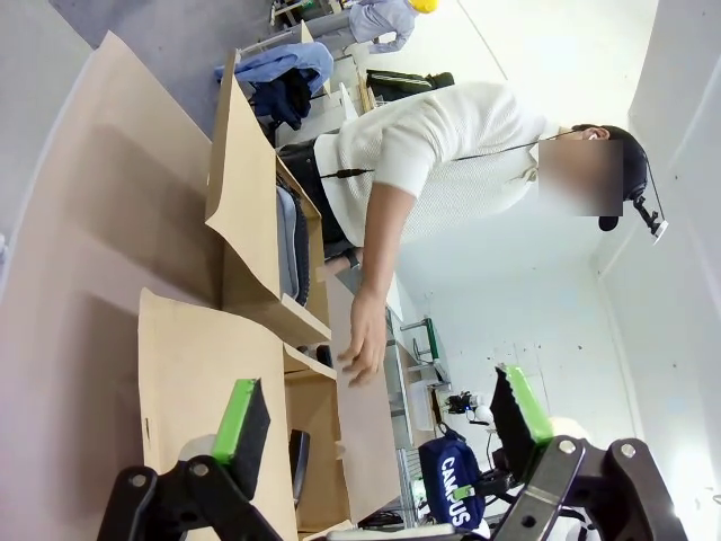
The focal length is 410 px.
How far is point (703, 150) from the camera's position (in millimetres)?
2100

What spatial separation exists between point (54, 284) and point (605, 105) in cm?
376.9

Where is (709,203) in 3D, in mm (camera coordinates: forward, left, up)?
(2162, -2547, 533)

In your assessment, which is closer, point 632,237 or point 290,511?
point 290,511

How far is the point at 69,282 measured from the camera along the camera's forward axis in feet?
0.920

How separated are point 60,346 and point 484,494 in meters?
0.745

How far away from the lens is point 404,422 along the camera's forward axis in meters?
2.149

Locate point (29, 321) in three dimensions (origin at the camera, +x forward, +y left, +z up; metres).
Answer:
(0.234, 0.248, -0.034)

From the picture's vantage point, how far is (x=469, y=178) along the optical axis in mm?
907

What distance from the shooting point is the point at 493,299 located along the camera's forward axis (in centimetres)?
417.6

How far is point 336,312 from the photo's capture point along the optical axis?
0.957 m

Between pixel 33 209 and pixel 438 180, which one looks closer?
pixel 33 209

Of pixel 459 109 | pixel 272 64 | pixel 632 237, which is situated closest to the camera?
pixel 459 109

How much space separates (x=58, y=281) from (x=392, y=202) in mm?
592

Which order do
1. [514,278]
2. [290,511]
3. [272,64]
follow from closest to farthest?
1. [290,511]
2. [272,64]
3. [514,278]

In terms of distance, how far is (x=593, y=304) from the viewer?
3.843 m

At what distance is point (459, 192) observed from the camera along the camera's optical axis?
92.8cm

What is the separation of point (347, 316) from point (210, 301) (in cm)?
58.0

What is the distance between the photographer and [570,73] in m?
2.646

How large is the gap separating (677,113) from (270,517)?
3.512m

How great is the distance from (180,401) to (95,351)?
0.092m

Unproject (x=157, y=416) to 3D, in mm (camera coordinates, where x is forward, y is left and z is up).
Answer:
(264, 150, -103)

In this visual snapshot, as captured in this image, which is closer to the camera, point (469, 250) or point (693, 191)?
point (693, 191)
